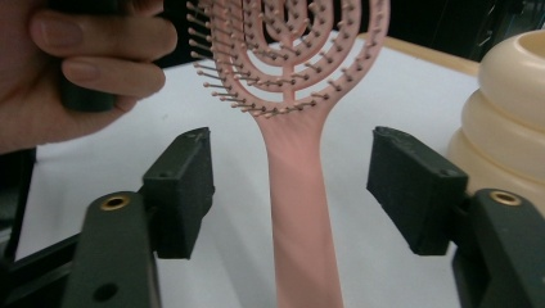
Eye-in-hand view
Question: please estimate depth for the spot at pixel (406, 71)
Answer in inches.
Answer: Close to 14.9 inches.

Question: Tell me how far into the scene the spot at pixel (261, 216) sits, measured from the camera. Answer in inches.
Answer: Around 8.0 inches.

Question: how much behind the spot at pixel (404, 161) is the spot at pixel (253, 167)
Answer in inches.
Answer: Around 6.3 inches deeper.

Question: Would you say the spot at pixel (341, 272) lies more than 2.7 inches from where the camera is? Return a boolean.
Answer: true

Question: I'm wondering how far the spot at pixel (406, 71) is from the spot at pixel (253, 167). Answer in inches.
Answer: Just about 10.7 inches.

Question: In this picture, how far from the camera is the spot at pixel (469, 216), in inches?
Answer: 2.7 inches or so.

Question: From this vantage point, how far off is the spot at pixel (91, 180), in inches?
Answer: Around 9.5 inches.

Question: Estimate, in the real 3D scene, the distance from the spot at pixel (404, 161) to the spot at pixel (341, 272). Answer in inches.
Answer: ~4.2 inches

